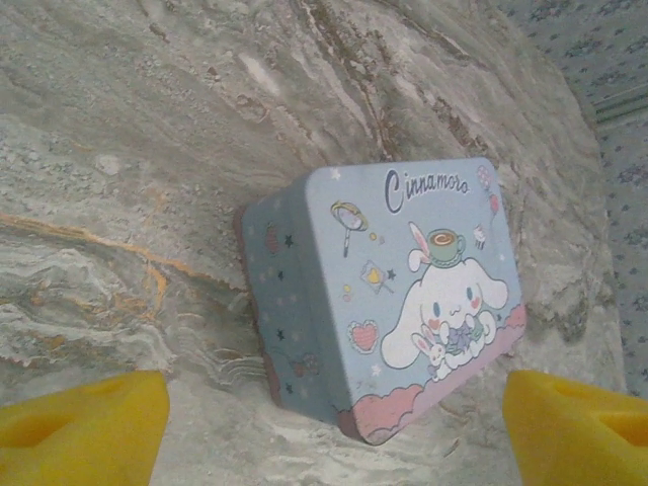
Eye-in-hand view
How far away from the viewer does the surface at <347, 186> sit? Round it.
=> 19 cm.
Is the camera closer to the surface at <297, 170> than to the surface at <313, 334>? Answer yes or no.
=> No.
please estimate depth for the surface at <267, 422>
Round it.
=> 23 cm.
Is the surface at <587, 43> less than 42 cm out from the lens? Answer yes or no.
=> No.
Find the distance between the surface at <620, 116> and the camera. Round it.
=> 73 cm.
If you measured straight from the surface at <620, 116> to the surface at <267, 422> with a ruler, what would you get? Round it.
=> 83 cm.
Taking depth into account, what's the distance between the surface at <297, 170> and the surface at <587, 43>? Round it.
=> 58 cm.
